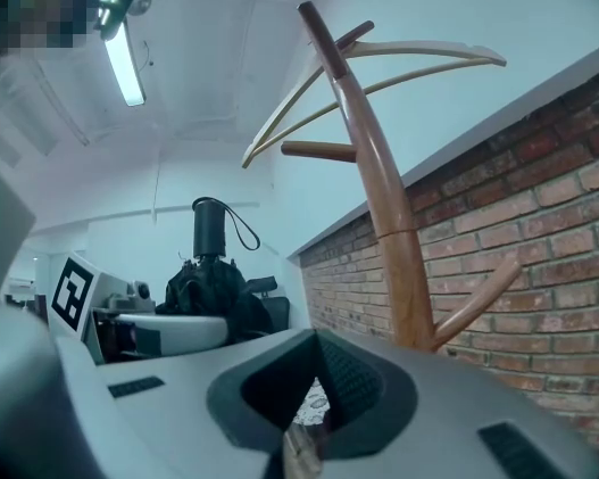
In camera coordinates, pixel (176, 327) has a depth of 0.1 m.
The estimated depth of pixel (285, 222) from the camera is 1.7 m.
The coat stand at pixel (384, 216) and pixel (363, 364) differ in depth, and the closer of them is pixel (363, 364).
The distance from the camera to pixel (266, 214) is 2.1 m.
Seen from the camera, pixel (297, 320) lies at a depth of 1.8 m.
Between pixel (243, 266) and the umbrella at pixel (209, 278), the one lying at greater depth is pixel (243, 266).
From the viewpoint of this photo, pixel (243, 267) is 1.8 m away.
